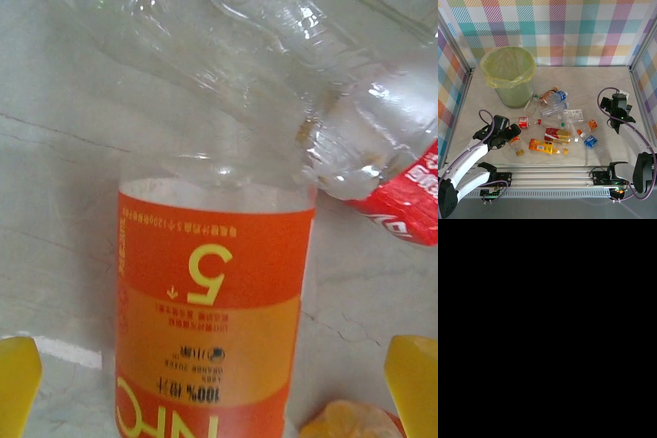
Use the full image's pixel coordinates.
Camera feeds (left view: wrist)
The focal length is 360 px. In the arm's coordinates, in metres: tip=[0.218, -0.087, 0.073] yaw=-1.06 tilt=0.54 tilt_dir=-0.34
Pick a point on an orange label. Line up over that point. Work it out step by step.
Orange label: pixel (214, 311)
Where the gripper would land: (211, 355)
Error right in the picture ≈ -0.002 m
Error up in the picture ≈ 0.014 m
Picture right, in the arm's axes = (cos(yaw), sin(yaw)) = (cos(-1.06), sin(-1.06)) = (0.489, -0.872)
Picture up, in the arm's axes = (-sin(yaw), cos(yaw)) = (0.872, 0.489)
Move = error right × picture right + error up × picture up = -0.002 × (0.489, -0.872) + 0.014 × (0.872, 0.489) = (0.011, 0.009) m
Goal = tip + move = (0.218, -0.087) + (0.011, 0.009) = (0.229, -0.078) m
Distance to move = √(0.011² + 0.009²) = 0.014 m
Lined up to begin with (within 0.02 m)? 0.014 < 0.02, so yes
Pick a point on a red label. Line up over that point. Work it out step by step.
Red label: pixel (425, 174)
Where the gripper would land: (211, 355)
Error right in the picture ≈ 0.073 m
Error up in the picture ≈ 0.046 m
Picture right, in the arm's axes = (cos(yaw), sin(yaw)) = (cos(-1.06), sin(-1.06)) = (0.489, -0.872)
Picture up, in the arm's axes = (-sin(yaw), cos(yaw)) = (0.872, 0.489)
Move = error right × picture right + error up × picture up = 0.073 × (0.489, -0.872) + 0.046 × (0.872, 0.489) = (0.076, -0.041) m
Goal = tip + move = (0.218, -0.087) + (0.076, -0.041) = (0.294, -0.128) m
Distance to move = √(0.076² + (-0.041)²) = 0.086 m
Lined up to begin with (within 0.02 m)? 0.086 ≥ 0.02, so no
